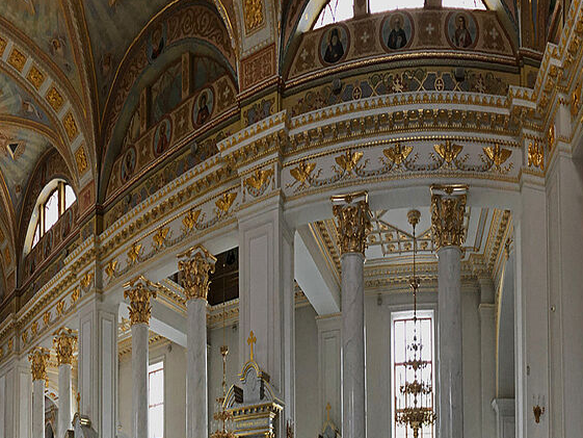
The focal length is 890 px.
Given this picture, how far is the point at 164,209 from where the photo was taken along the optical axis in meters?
15.7

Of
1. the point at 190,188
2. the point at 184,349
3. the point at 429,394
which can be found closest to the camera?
the point at 190,188

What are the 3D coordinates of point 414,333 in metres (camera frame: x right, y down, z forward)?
(2.81, 2.62, 20.24)

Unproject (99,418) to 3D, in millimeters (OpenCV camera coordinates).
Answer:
(-3747, 3882, 17074)

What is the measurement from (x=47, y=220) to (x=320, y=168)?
12178mm

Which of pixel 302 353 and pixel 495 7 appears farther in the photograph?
pixel 302 353

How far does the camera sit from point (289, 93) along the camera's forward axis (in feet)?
44.9

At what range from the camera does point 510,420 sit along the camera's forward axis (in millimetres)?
19781

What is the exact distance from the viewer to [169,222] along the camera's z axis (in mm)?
15608

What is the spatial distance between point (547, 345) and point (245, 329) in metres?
4.38

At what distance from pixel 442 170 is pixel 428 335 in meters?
8.96

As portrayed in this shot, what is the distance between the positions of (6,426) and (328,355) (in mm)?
9820

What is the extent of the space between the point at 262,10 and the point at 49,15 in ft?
17.5

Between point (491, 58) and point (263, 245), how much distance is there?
4237 millimetres

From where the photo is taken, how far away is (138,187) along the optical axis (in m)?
16.9

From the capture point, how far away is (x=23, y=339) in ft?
76.9

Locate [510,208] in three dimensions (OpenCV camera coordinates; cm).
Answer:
(315, -14, 1282)

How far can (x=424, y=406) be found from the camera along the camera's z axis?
66.6ft

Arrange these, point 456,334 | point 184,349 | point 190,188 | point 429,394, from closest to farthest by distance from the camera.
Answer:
1. point 456,334
2. point 190,188
3. point 429,394
4. point 184,349

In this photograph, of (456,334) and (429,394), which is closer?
(456,334)

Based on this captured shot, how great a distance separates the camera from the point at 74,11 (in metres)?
17.0

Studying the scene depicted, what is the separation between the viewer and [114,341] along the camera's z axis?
58.1 ft

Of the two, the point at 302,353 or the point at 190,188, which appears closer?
the point at 190,188
